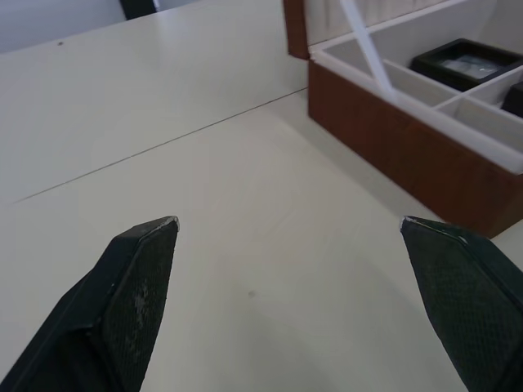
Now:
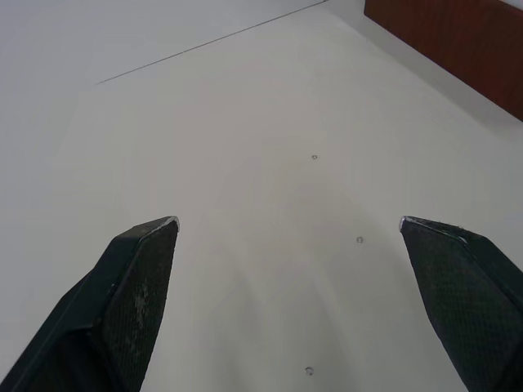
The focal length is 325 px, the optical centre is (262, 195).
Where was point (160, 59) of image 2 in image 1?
[96, 166]
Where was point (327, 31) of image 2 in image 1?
[270, 135]
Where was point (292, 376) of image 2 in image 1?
out of view
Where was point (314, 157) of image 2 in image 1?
[248, 297]
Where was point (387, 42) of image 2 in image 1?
[330, 147]
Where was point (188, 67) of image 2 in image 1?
[123, 176]
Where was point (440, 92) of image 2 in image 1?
[384, 207]
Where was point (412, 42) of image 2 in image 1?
[354, 148]
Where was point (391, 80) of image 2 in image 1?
[334, 193]
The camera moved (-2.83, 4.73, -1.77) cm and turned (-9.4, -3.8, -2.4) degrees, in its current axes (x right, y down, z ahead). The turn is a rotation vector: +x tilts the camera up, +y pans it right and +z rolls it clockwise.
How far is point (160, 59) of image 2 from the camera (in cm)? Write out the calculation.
Same point in image 1: (96, 166)
Lens distortion: small
Corrected for the turn = (96, 166) rotated by (9.4, 3.8, 2.4) degrees = (120, 106)
Disparity in y = 106 - 59 = 47 px
Pixels from centre = 106 - 195 = -89 px
Depth = (focal length * move down - pixels from centre * move ahead) / disparity = (325 * 4.73 - (-89) * (-1.77)) / 47 = (1537.25 - 157.53) / 47 = 1379.72 / 47 = 29.4 cm
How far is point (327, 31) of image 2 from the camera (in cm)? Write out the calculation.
Same point in image 1: (270, 135)
Lens distortion: small
Corrected for the turn = (270, 135) rotated by (9.4, 3.8, 2.4) degrees = (296, 78)
Disparity in y = 78 - 31 = 47 px
Pixels from centre = 78 - 195 = -117 px
Depth = (focal length * move down - pixels from centre * move ahead) / disparity = (325 * 4.73 - (-117) * (-1.77)) / 47 = (1537.25 - 207.09) / 47 = 1330.16 / 47 = 28.3 cm
